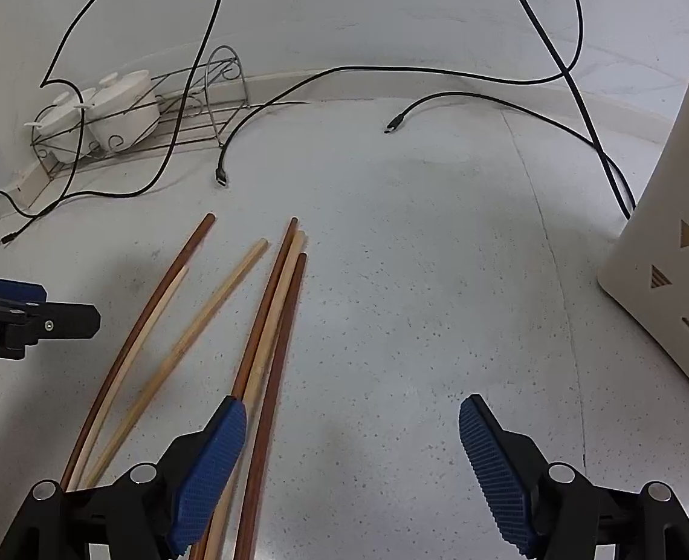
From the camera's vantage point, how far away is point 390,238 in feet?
0.806

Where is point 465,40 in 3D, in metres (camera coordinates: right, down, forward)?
(0.125, -0.258, 0.320)

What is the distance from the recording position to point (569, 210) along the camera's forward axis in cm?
25.1

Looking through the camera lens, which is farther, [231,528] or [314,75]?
[314,75]

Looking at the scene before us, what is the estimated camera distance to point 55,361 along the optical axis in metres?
0.209

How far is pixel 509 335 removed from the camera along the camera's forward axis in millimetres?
192

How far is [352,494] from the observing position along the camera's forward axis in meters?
0.149

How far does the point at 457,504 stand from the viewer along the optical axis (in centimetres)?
14.0

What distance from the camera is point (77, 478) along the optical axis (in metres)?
0.153

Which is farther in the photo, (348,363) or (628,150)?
(628,150)

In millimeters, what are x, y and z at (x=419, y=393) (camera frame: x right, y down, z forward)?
(37, 56, 177)

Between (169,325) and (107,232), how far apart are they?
150 millimetres

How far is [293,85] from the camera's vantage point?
0.383 metres

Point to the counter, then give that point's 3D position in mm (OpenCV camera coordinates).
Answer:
[415,301], at (41, 12, 212)

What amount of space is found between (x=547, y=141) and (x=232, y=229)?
30.7cm

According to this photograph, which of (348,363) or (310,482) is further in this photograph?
(348,363)

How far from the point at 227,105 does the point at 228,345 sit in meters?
0.334

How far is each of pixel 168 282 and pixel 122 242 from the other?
0.086 meters
